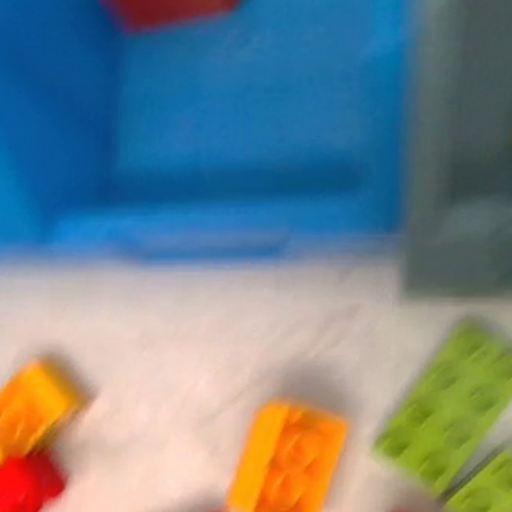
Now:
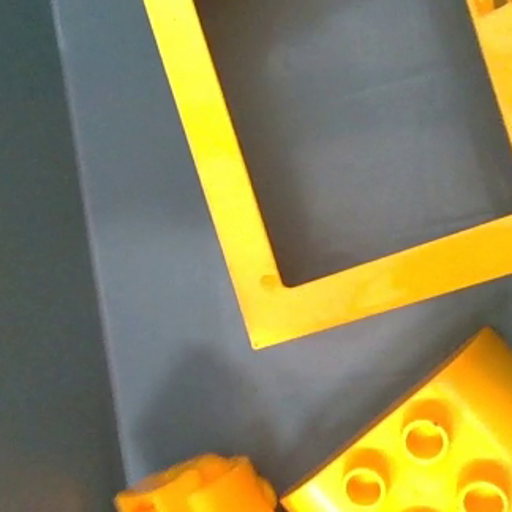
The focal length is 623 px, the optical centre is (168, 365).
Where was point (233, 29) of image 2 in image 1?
out of view
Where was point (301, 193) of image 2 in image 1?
out of view
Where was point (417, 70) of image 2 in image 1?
out of view
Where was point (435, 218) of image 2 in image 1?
out of view
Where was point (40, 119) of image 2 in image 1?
out of view
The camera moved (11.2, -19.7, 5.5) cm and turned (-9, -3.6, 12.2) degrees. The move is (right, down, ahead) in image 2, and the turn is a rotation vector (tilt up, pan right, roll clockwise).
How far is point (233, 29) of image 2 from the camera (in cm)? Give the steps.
Match in image 1: out of view, so can't triangulate
Depth by eye ~ 14.7 cm
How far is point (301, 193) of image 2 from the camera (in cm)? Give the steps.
Match in image 1: out of view, so can't triangulate
Depth by eye ~ 14.7 cm
